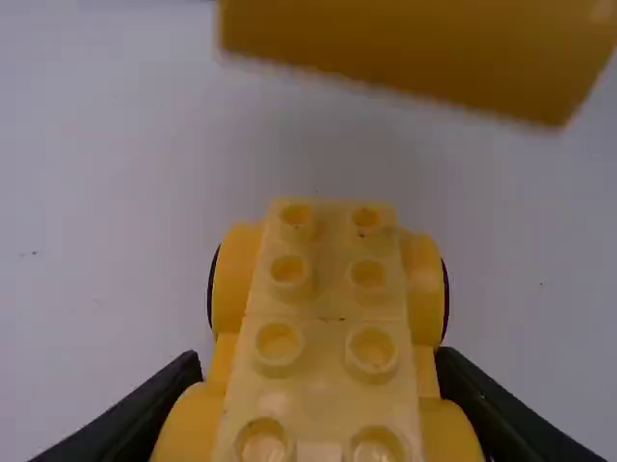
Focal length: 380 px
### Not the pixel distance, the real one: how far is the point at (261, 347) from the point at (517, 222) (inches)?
5.0 in

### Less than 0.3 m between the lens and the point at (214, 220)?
yep

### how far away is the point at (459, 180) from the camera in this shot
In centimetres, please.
17.1 cm

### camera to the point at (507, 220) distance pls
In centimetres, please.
15.4 cm

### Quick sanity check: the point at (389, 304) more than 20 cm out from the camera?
nope

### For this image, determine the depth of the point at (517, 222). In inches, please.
6.0 in

